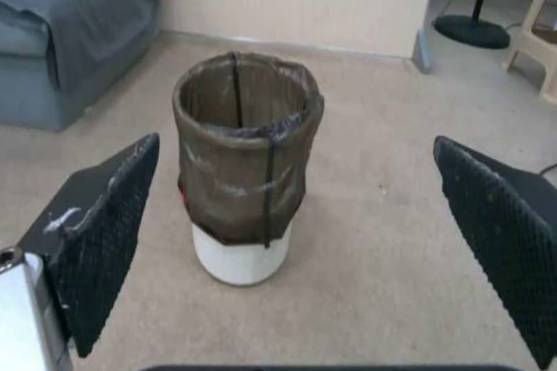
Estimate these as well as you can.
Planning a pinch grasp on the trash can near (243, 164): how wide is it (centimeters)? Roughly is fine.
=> 22 centimetres
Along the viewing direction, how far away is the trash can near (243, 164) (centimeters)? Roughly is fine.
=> 48 centimetres
